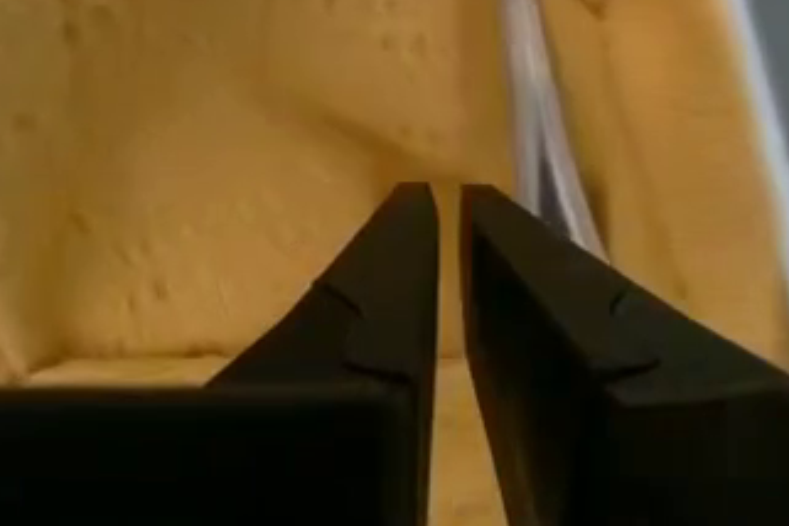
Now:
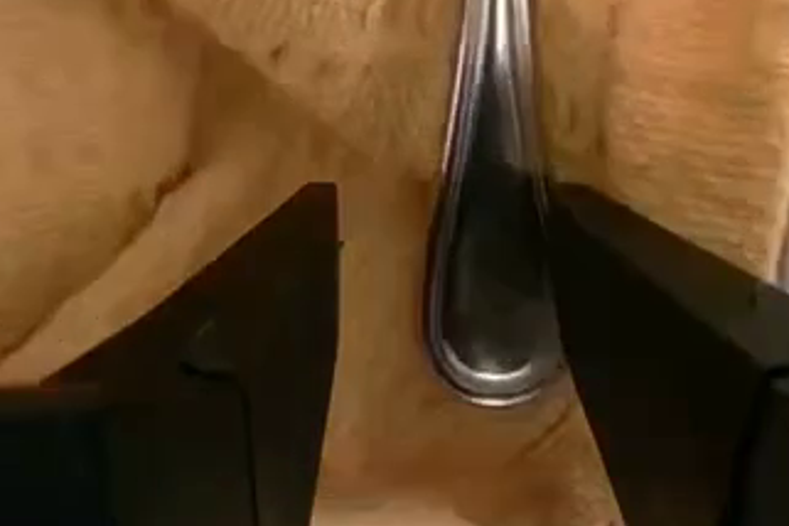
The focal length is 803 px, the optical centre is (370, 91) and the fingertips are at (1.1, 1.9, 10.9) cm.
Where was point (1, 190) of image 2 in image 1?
[282, 255]
